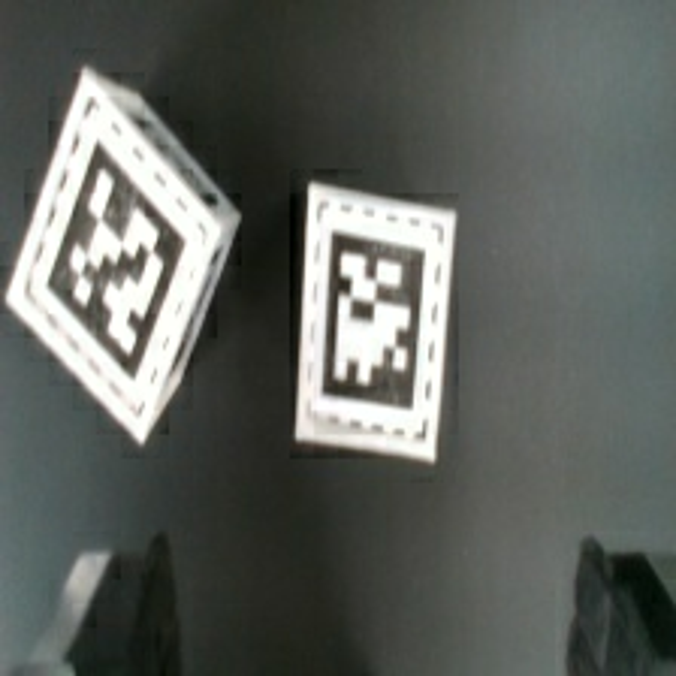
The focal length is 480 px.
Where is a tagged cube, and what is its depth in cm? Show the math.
Pixel: (375, 270)
Edge pixels: (304, 316), (445, 328)
Span in pixels = √((445 − 304)² + (328 − 316)²) = 142 px
True span ≈ 3.0 cm
Depth = focal length × true span / span in pixels = 480 × 3.0 / 142 = 10.1 cm
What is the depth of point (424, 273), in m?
0.100
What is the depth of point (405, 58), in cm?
12.5
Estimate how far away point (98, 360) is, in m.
0.096
